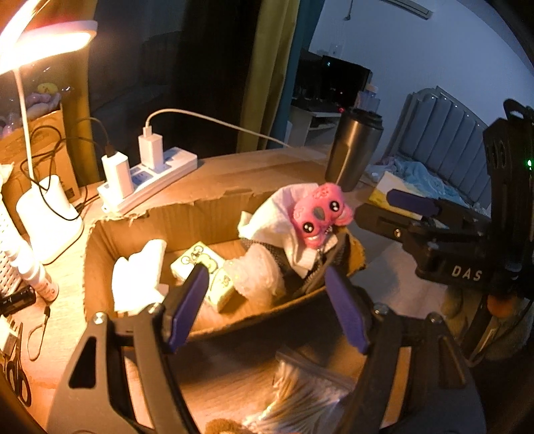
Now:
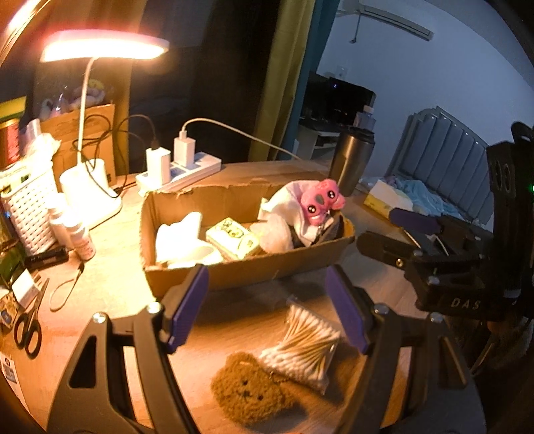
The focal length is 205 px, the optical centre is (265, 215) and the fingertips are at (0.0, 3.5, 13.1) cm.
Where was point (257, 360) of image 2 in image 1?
[241, 427]
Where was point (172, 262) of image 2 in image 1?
[130, 312]
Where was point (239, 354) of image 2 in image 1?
[220, 421]
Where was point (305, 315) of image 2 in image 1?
[298, 375]
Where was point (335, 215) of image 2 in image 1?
[340, 232]
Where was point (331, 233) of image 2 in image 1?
[334, 261]
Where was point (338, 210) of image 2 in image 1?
[343, 226]
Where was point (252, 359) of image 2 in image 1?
[234, 429]
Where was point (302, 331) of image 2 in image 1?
[293, 395]
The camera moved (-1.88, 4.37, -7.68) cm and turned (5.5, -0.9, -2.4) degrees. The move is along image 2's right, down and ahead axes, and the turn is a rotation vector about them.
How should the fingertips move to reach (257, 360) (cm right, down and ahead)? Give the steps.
Match in image 1: (241, 427)
Lens distortion: too large to triangulate
Depth by eye ≈ 15.6 cm
Right of the camera ≈ -0.7 cm
Down from the camera ≈ 13.5 cm
From the fingertips = (right, down, depth) - fingertips = (-0.7, 13.5, 15.6) - (0.0, 3.5, 13.1) = (-0.7, 10.0, 2.5) cm
Is that point where the fingertips would close? no
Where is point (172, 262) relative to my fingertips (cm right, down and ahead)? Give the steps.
Match in image 1: (130, 312)
Lens distortion: too large to triangulate
Depth by eye ≈ 21.1 cm
Right of the camera ≈ -10.5 cm
Down from the camera ≈ 5.3 cm
From the fingertips = (right, down, depth) - fingertips = (-10.5, 5.3, 21.1) - (0.0, 3.5, 13.1) = (-10.5, 1.8, 8.0) cm
Is that point where the fingertips would close? no
